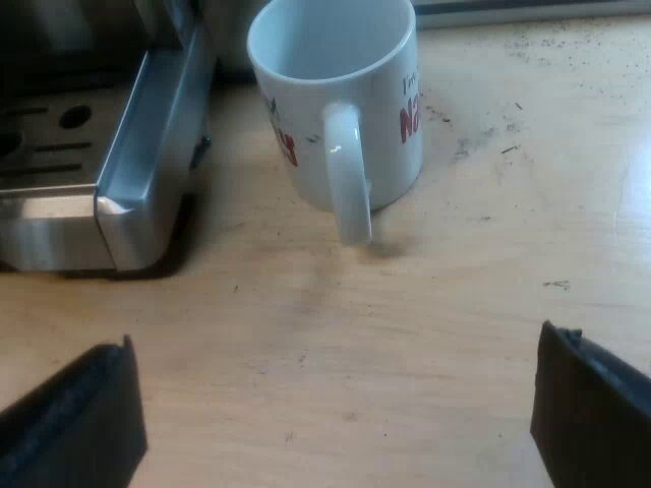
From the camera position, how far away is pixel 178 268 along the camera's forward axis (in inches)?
13.79

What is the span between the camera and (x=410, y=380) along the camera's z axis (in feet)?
0.948

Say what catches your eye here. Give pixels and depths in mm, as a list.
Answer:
- tray [153,153]: 330 mm

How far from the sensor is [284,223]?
357 mm

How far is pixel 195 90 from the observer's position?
0.379 m

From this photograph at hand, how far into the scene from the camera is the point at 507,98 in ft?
1.260

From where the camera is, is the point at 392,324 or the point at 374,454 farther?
the point at 392,324

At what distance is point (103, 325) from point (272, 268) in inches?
3.76

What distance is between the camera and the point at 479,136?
370 millimetres

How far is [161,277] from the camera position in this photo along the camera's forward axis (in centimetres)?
34.9

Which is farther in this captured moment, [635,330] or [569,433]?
[635,330]

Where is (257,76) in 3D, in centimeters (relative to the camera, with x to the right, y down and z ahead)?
(-3.6, -8.5, 29.7)

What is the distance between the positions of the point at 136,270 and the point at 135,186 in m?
0.059

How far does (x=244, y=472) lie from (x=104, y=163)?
0.560ft

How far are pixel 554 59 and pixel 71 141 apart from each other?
0.294m

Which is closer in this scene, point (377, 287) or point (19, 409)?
point (19, 409)

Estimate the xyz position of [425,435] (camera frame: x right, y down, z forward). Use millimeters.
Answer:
(40, 79, 273)

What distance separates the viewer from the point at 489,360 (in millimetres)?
288
